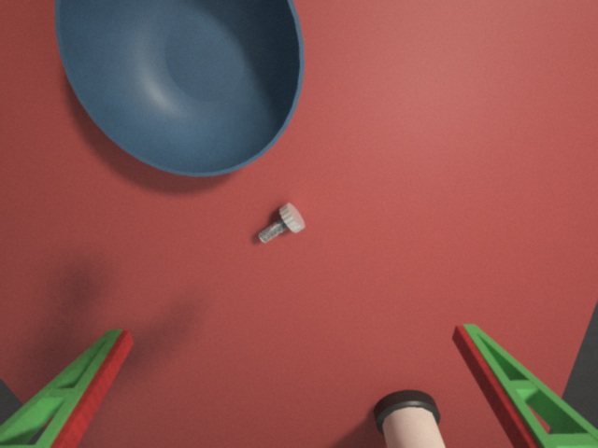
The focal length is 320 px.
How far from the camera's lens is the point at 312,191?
31.2cm

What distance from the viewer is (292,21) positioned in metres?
0.203

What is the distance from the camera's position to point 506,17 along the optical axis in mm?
247

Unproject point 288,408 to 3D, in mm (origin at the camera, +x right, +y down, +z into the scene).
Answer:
(-16, 267, 467)

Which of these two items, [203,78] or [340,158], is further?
[340,158]

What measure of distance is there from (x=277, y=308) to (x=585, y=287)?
0.352m

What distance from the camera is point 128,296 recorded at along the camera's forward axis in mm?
370

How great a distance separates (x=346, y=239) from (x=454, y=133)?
5.52 inches

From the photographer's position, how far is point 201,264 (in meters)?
0.350

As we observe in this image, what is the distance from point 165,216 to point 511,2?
34.2cm

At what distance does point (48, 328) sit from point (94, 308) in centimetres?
7.2

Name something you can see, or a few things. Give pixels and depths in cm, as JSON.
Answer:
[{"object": "bolt", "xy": [287, 219], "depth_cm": 29.5}, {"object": "bowl", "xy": [185, 77], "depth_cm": 26.1}]

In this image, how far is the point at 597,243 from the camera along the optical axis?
0.341 meters

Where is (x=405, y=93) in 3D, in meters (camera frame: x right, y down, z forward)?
(0.090, -0.109, 0.271)

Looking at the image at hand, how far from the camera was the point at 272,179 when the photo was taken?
1.004ft

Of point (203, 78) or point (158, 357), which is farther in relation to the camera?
point (158, 357)

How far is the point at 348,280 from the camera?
1.186ft

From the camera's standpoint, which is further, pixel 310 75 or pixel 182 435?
pixel 182 435
